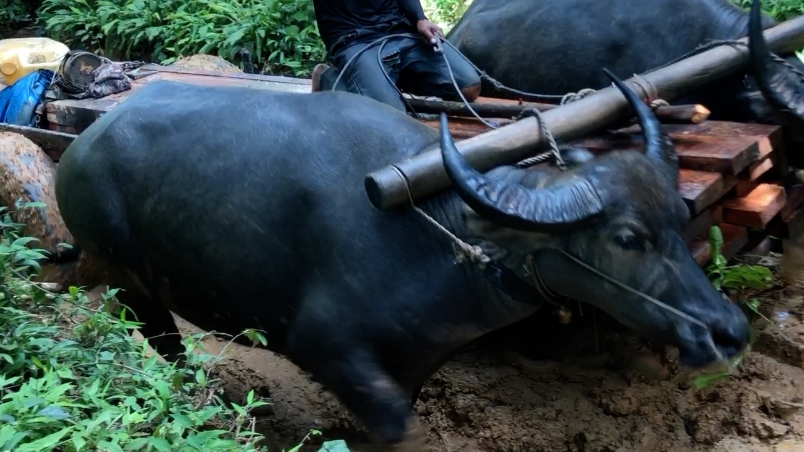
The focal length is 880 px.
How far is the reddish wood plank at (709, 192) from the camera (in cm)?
313.3
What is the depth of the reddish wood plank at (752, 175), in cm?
358.2
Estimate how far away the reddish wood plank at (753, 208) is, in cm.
351.2
